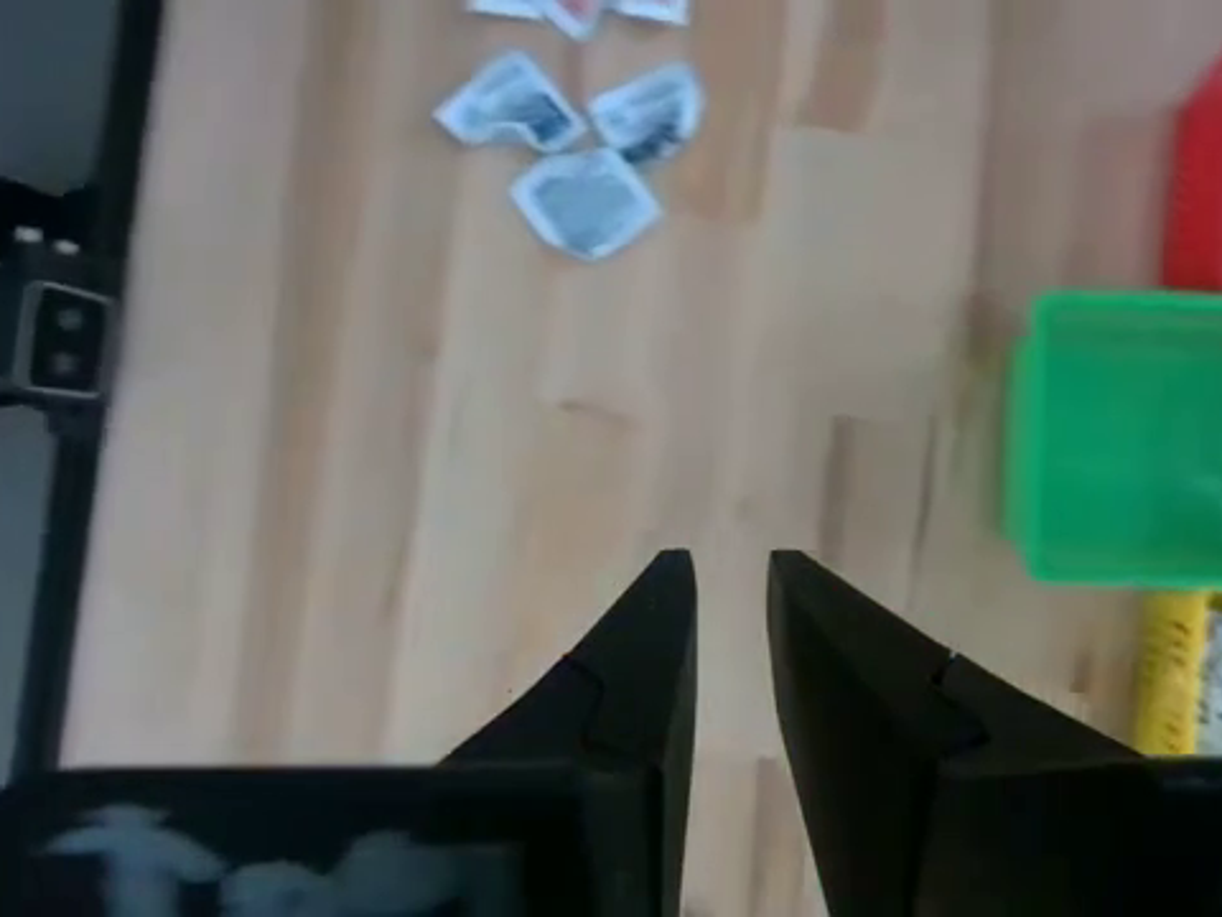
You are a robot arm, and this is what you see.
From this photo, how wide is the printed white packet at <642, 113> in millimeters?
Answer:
49
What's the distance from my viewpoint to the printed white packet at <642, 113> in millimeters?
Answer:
367
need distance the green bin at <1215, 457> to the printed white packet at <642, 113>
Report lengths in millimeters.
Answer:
302
